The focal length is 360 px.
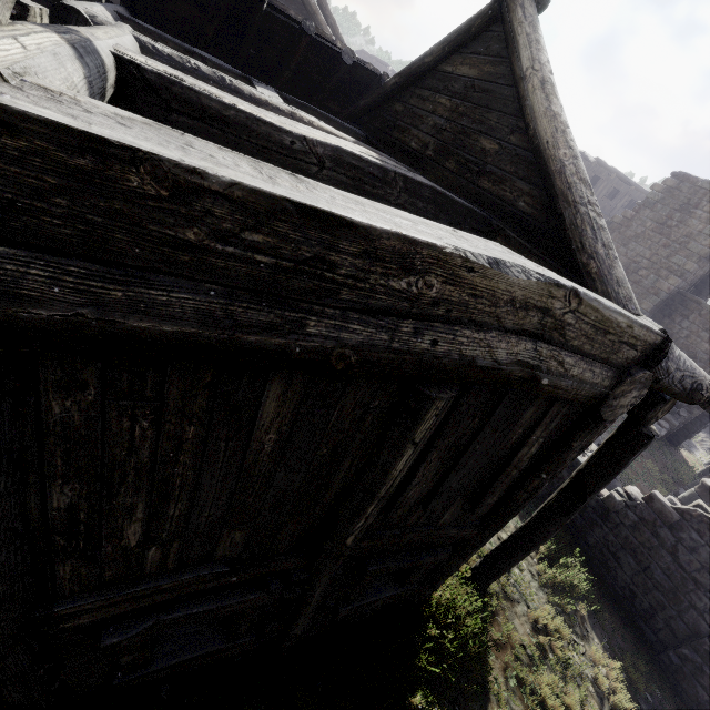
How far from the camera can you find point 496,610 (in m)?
7.32

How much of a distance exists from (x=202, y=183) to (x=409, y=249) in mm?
893

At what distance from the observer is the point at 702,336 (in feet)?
59.5

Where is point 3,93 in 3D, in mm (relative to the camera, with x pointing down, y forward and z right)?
(-730, 992, -981)

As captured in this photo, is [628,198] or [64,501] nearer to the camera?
[64,501]

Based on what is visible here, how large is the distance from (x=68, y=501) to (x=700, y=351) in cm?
2516

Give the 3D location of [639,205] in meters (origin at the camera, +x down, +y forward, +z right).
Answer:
(-8.33, 19.83, 15.89)

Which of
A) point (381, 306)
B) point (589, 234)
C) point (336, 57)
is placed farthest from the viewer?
point (336, 57)

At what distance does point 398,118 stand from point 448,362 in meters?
6.68

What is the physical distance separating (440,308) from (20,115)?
1.75m

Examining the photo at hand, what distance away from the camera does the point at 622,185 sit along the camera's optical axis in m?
30.9

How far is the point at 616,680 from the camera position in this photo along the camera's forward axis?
7.59 metres

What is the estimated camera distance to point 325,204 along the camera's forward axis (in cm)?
145

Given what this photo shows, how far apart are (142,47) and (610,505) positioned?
1331 cm

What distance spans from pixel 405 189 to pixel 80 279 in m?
3.37

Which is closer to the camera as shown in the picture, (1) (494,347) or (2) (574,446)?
(1) (494,347)

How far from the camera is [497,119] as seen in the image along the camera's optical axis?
486cm

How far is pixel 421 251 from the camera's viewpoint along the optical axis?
1672mm

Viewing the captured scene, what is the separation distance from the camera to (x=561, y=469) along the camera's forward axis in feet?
13.2

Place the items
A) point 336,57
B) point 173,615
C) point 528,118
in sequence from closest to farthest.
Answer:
point 173,615 → point 528,118 → point 336,57

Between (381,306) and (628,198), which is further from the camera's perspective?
(628,198)

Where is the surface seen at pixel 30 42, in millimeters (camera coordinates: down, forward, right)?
(-1203, 1367, -1250)

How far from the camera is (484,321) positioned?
2168mm
